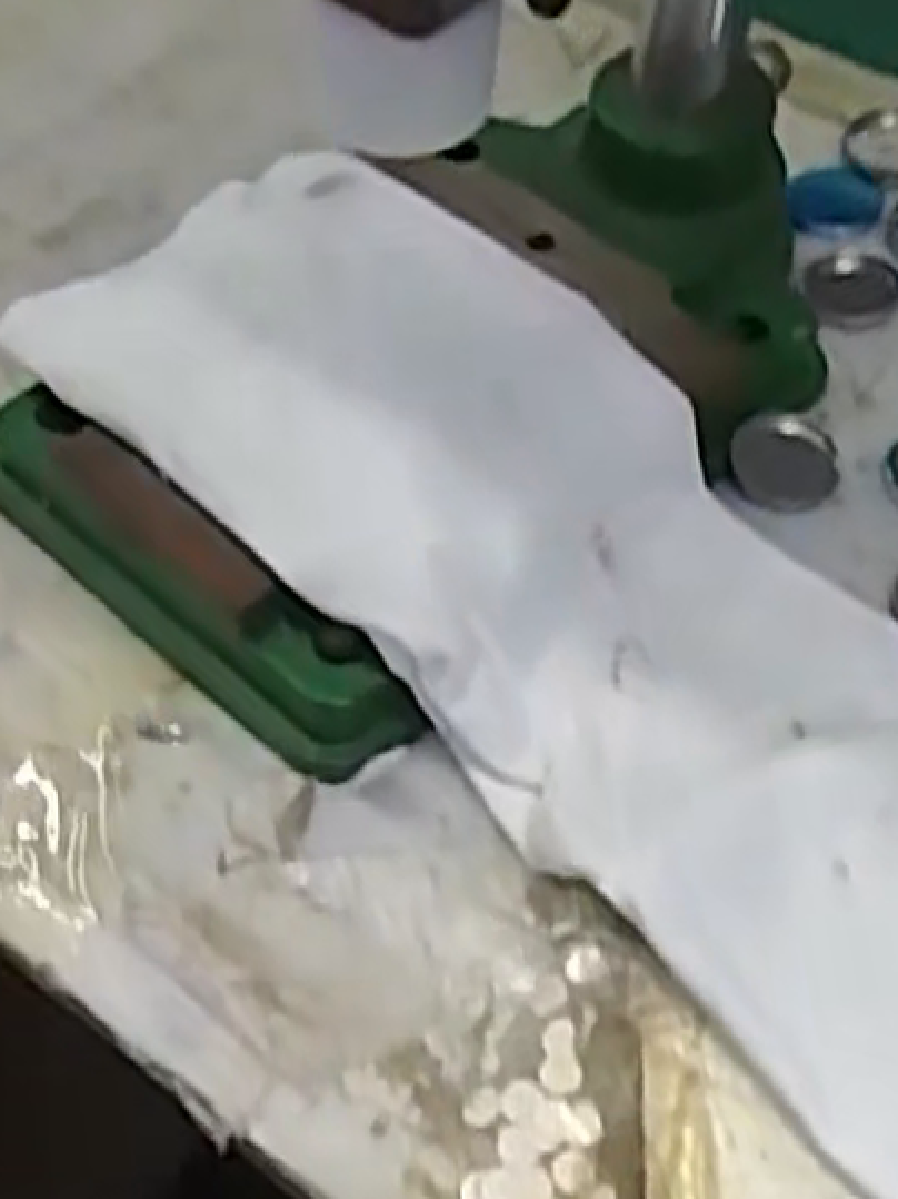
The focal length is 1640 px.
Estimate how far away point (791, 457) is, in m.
0.47
